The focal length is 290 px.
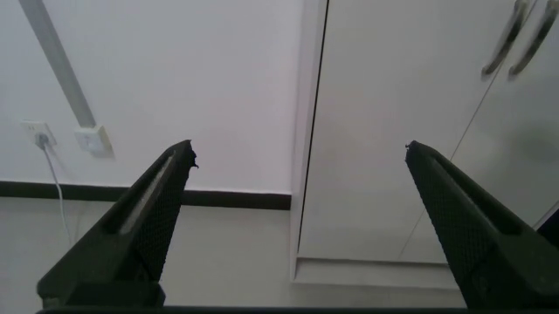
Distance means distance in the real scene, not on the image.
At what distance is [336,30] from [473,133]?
0.26 m

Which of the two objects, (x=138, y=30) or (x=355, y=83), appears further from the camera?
(x=138, y=30)

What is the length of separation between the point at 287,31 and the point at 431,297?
2.319ft

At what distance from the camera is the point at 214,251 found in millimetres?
740

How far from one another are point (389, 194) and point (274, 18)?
1.275 ft

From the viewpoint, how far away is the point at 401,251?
0.61 metres

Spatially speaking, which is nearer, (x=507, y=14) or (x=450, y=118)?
(x=507, y=14)

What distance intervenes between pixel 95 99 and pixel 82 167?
0.22 meters

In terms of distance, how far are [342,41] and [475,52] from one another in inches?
6.38

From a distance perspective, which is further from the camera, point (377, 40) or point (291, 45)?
point (291, 45)

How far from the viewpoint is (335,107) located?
0.38 meters

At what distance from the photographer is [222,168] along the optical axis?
75.5 cm

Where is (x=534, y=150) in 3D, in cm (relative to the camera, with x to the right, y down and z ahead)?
(38.6, -1.6, 42.2)

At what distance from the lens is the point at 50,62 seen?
57.5cm

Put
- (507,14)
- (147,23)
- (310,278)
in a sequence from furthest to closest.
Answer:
(310,278), (147,23), (507,14)

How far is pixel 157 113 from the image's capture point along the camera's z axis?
0.66m

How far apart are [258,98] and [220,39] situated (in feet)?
0.47

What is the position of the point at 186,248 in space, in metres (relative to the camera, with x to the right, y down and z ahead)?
(-0.241, 0.229, 0.745)

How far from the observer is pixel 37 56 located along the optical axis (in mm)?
582

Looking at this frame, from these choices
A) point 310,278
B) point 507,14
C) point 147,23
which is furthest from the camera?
point 310,278

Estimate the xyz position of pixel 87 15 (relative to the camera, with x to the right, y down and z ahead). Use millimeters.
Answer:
(-365, -280, 537)

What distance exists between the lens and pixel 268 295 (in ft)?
2.20

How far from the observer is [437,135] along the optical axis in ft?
1.34
